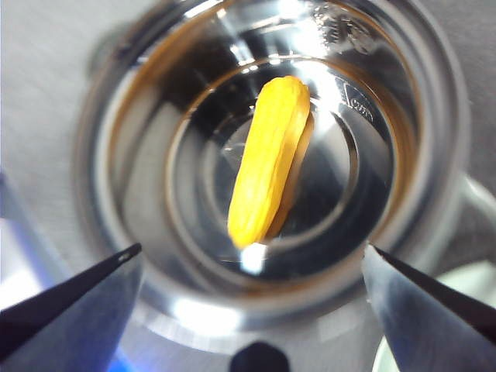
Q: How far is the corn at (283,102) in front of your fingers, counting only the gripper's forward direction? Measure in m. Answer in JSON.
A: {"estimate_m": 0.15}
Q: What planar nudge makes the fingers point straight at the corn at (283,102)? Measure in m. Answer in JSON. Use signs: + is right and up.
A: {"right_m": 0.02, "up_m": 0.04}
